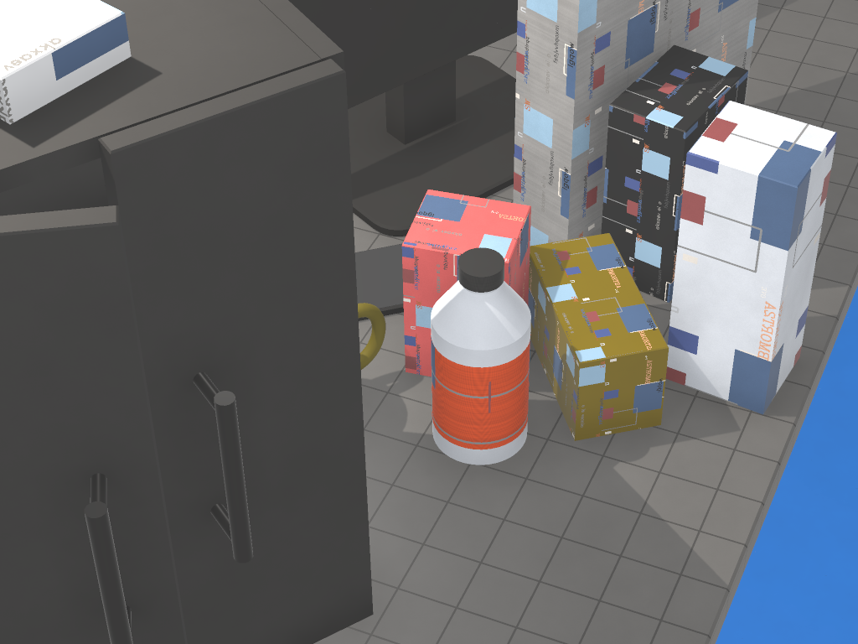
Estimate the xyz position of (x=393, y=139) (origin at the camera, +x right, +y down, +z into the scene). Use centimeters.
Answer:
(-3.0, -15.3, 151.6)

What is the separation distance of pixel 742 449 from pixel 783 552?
3.063 feet

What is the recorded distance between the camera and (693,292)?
4.078 feet

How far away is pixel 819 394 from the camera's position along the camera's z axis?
7.700 ft

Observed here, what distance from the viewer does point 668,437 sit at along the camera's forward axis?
1.262m

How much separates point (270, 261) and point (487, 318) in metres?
0.280

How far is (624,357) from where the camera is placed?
1.218 m

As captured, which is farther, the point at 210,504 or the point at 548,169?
the point at 548,169

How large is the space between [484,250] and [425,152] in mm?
340

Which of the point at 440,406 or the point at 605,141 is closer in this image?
the point at 440,406

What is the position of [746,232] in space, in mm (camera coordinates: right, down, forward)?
(208, -59, 1188)

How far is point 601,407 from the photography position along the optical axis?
1244mm

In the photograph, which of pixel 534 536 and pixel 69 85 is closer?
pixel 69 85

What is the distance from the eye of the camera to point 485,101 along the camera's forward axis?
1557 millimetres

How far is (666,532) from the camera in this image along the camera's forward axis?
3.922 feet

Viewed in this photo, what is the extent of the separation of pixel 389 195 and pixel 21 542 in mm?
614

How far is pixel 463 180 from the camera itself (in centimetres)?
147.2
